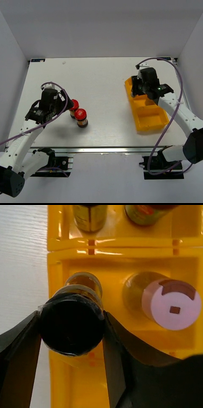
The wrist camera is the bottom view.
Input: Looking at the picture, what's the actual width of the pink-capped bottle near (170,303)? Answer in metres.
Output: 0.044
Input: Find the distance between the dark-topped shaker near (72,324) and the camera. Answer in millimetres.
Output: 129
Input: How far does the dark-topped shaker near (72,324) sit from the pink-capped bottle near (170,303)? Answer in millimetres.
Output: 107
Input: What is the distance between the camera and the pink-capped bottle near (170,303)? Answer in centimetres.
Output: 19.1
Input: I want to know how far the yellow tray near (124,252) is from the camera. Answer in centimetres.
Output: 21.9
